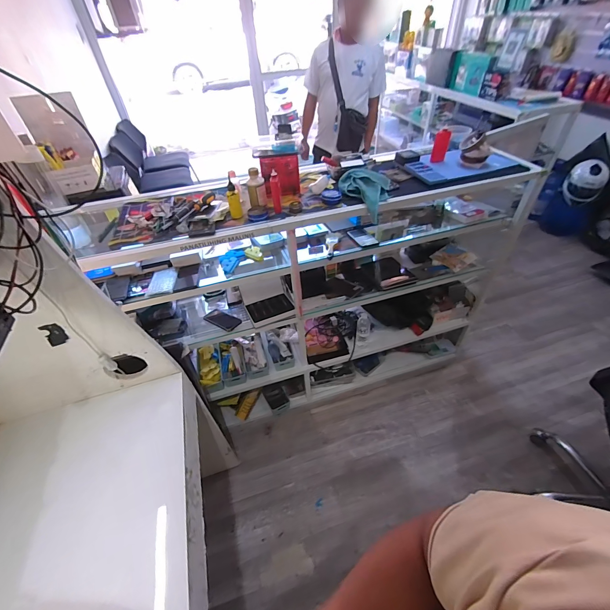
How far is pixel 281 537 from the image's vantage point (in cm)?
120.9

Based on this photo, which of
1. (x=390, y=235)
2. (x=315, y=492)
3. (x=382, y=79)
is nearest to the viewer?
(x=315, y=492)

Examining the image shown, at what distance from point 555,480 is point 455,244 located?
1078 mm

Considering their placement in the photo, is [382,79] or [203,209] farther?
[382,79]

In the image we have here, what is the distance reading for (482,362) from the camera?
1.662m

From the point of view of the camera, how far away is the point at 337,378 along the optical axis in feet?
5.358

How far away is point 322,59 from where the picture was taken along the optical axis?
1.728m

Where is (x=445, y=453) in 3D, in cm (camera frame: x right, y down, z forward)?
(63.7, 67.4, 139.3)

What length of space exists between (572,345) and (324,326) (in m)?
1.302

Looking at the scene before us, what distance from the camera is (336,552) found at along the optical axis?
1.172 m

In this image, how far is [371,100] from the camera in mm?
1827

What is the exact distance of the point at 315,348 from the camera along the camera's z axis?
4.765ft

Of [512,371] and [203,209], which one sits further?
[512,371]

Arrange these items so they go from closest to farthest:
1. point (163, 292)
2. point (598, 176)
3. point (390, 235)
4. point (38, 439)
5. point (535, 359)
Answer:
point (38, 439)
point (163, 292)
point (390, 235)
point (535, 359)
point (598, 176)

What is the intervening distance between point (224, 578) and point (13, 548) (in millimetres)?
846

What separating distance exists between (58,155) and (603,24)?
9.457 feet

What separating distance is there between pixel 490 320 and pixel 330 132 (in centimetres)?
158.6

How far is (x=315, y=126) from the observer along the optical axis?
6.677 ft

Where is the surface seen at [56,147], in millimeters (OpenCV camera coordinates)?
(-953, -604, 1182)

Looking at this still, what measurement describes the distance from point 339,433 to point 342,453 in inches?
3.77

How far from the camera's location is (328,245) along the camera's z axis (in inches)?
45.15

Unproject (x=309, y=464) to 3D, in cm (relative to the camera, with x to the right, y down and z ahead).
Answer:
(2.2, 71.9, 138.6)

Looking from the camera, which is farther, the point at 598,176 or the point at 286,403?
the point at 598,176
